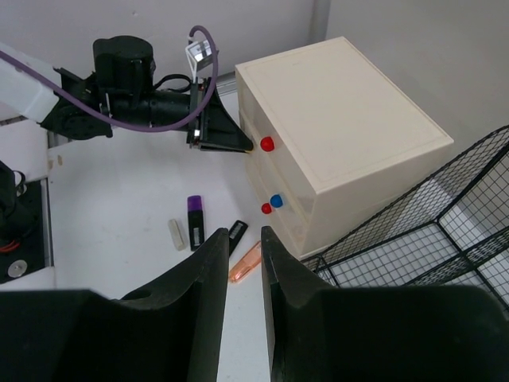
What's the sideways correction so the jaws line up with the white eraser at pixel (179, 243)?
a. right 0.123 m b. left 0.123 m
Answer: b
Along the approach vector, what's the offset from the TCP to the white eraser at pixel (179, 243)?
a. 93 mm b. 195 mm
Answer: b
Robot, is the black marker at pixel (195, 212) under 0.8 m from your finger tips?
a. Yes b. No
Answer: a
